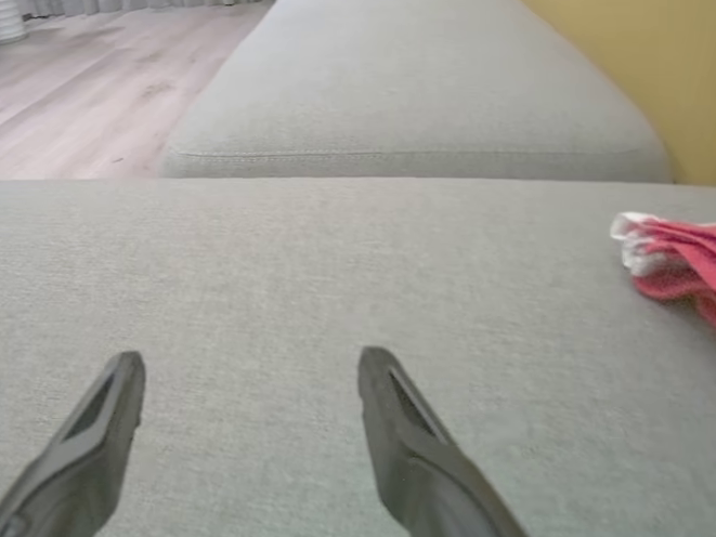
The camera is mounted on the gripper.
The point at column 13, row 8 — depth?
2805 millimetres
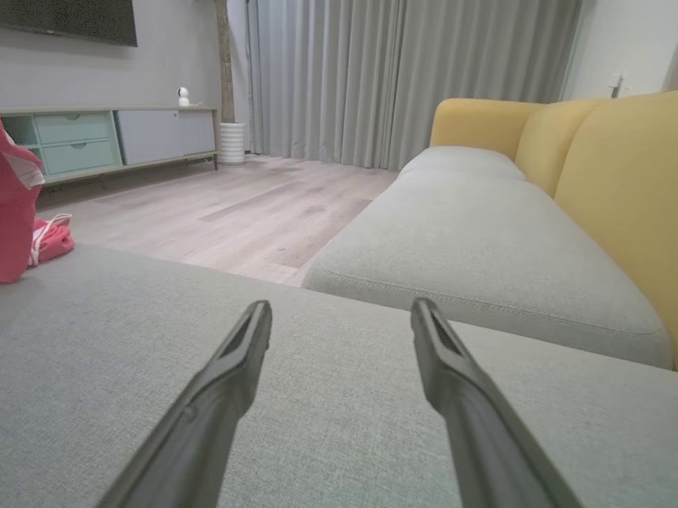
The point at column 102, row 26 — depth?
2178 millimetres
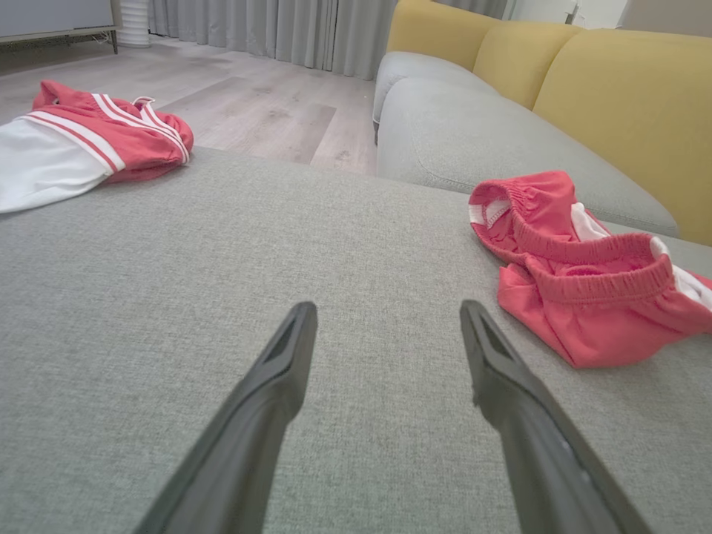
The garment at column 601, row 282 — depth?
194 millimetres
